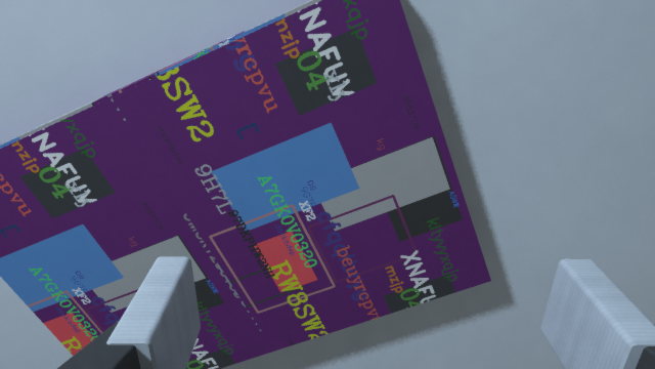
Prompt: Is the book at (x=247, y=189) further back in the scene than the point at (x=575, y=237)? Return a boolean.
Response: false

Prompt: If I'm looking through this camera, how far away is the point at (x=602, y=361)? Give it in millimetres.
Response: 90

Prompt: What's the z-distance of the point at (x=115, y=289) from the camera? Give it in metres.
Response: 0.183

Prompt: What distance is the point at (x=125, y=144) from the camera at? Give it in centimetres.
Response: 15.5

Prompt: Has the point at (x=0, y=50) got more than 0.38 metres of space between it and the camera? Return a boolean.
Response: false

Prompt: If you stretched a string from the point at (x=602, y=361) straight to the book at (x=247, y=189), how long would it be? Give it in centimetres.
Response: 11.8

